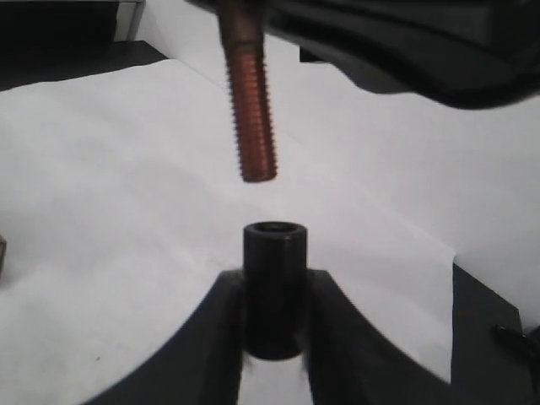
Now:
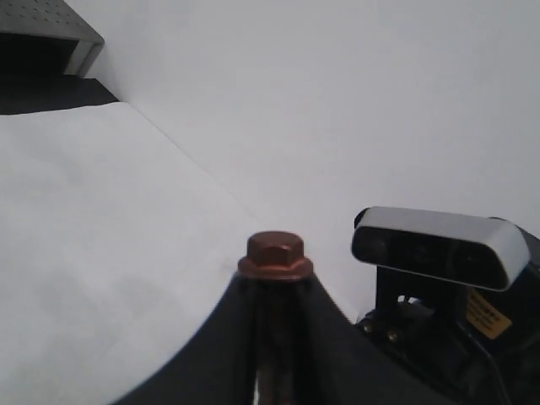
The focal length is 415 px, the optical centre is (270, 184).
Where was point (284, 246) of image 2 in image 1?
moved
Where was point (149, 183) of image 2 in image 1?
[206, 132]
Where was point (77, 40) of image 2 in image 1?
[117, 2]
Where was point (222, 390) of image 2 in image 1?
on the gripper
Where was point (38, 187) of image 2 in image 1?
[94, 144]
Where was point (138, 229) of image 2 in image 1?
[197, 176]
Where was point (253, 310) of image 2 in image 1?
on the gripper
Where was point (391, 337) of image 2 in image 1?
moved
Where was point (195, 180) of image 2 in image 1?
hidden
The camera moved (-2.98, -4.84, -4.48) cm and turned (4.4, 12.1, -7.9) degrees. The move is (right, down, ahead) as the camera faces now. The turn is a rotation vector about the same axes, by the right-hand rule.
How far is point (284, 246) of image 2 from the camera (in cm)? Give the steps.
In image 1: it moved, so can't triangulate
Depth: about 11.0 cm
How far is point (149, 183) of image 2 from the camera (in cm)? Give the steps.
In image 1: (206, 132)
Lens distortion: small
With the camera's turn undone = (206, 132) rotated by (-4.4, -12.1, 7.9) degrees = (119, 147)
Shift in y = 147 - 183 = -36 px
Pixels from centre = 147 - 184 = -37 px
Depth = (focal length * move down - pixels from centre * move ahead) / shift = (415 * (-4.84) - (-37) * (-4.48)) / (-36) = (-2008.6 - 165.76) / (-36) = -2174.36 / (-36) = 60.4 cm
